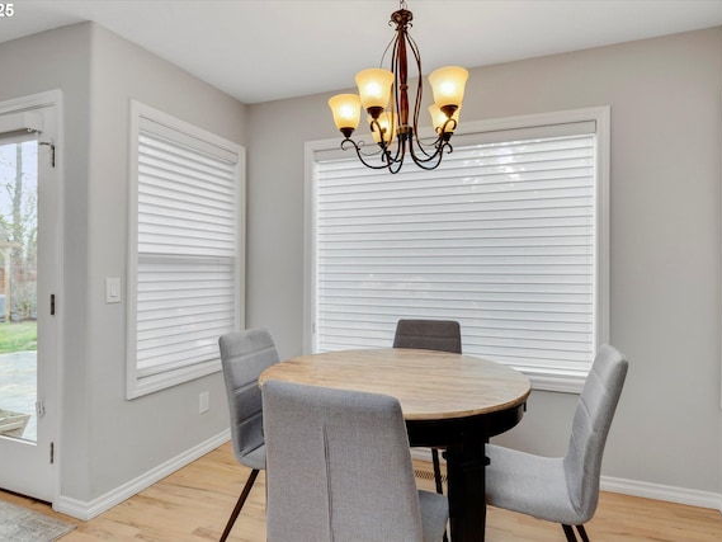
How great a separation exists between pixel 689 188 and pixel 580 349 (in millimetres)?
1061

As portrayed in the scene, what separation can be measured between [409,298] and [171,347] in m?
1.59

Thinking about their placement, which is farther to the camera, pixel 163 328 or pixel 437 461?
pixel 163 328

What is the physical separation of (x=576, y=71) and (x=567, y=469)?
218 centimetres

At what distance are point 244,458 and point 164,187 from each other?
68.9 inches

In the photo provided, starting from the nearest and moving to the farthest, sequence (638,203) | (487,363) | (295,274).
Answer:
(487,363) → (638,203) → (295,274)

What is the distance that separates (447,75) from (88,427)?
2375 millimetres

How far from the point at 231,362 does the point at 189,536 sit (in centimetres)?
88

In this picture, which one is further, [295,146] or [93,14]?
[295,146]

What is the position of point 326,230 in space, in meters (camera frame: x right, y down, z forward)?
(-0.26, -0.30, 3.15)

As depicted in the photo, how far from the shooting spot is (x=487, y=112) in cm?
268

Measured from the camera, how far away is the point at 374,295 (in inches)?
119

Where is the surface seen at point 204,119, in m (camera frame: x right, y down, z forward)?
(-1.09, -1.05, 2.95)

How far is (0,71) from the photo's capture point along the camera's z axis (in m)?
2.38

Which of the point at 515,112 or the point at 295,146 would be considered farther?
the point at 295,146

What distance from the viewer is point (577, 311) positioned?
2.54 m

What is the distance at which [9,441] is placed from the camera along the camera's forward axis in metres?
2.36

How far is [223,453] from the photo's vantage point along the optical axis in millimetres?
2957

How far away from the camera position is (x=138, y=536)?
2.00 m

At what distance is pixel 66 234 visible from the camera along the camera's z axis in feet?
7.28

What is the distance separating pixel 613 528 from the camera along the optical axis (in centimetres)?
208

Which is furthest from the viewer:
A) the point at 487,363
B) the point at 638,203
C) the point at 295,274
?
the point at 295,274

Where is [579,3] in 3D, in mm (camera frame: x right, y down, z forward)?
(1059, -1299, 2051)
